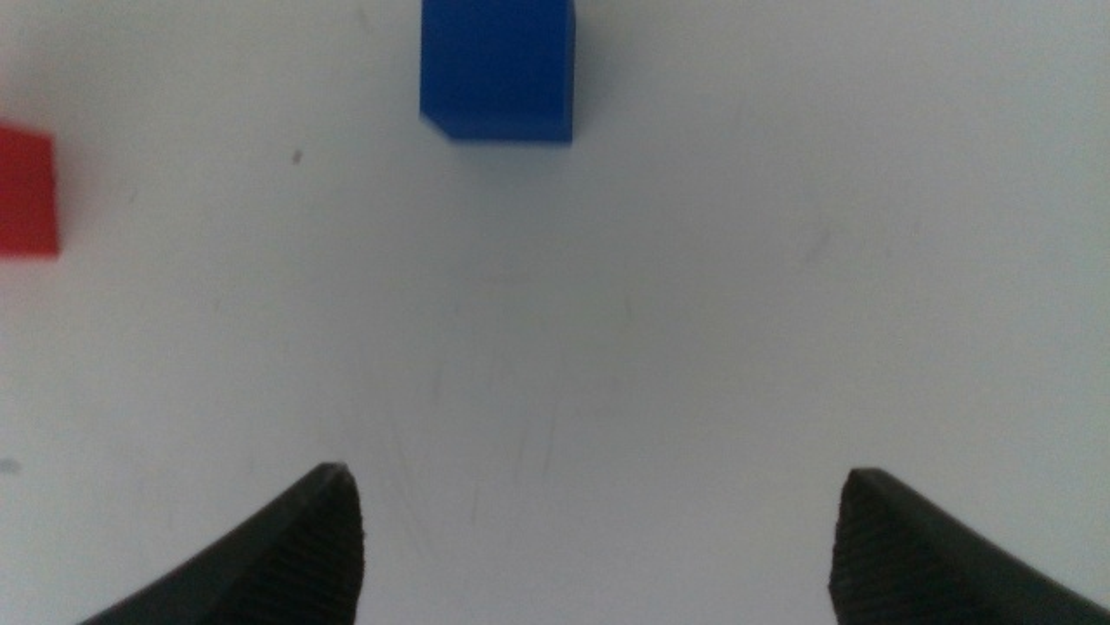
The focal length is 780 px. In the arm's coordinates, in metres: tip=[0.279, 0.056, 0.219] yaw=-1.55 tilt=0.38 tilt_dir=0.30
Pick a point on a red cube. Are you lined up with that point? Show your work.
Red cube: at (28, 217)
Spot straight below the gripper: (627, 396)
Gap right in the image: about -0.228 m
Gap up in the image: about 0.068 m
Image right, in the arm's axes = (cos(yaw), sin(yaw)) = (cos(-1.55), sin(-1.55)) = (0.021, -1.000)
Image up, in the arm's axes = (-sin(yaw), cos(yaw)) = (1.000, 0.021)
Move = gap right * image right + gap up * image up = -0.228 * (0.021, -1.000) + 0.068 * (1.000, 0.021) = (0.063, 0.229) m
Goal = tip + move = (0.279, 0.056) + (0.063, 0.229) = (0.342, 0.285) m
Length of the move = sqrt(0.063^2 + 0.229^2) = 0.238 m
Lined up (within 0.02 m)? 0.238 >= 0.02, so no
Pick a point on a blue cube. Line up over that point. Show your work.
Blue cube: at (495, 42)
Spot straight below the gripper: (627, 396)
Gap right in the image: about -0.042 m
Gap up in the image: about 0.119 m
Image right, in the arm's axes = (cos(yaw), sin(yaw)) = (cos(-1.55), sin(-1.55)) = (0.021, -1.000)
Image up, in the arm's axes = (-sin(yaw), cos(yaw)) = (1.000, 0.021)
Move = gap right * image right + gap up * image up = -0.042 * (0.021, -1.000) + 0.119 * (1.000, 0.021) = (0.118, 0.044) m
Goal = tip + move = (0.279, 0.056) + (0.118, 0.044) = (0.397, 0.100) m
Length of the move = sqrt(0.118^2 + 0.044^2) = 0.126 m
Already lined up (within 0.02 m)? 0.126 >= 0.02, so no
